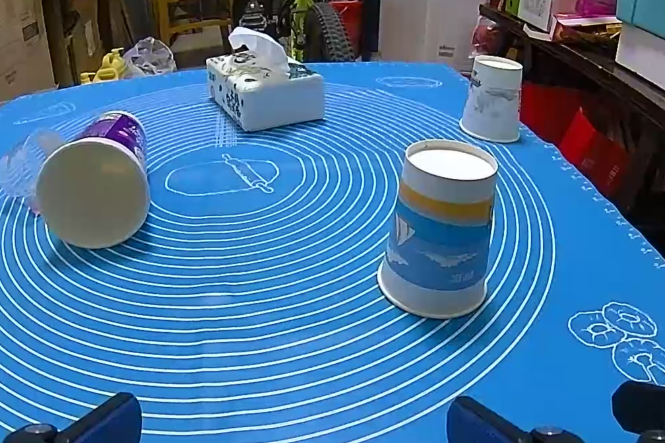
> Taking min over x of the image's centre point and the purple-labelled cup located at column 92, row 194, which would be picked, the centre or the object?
the object
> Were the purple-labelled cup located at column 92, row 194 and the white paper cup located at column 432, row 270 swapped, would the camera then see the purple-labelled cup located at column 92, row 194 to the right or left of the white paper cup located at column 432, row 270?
right
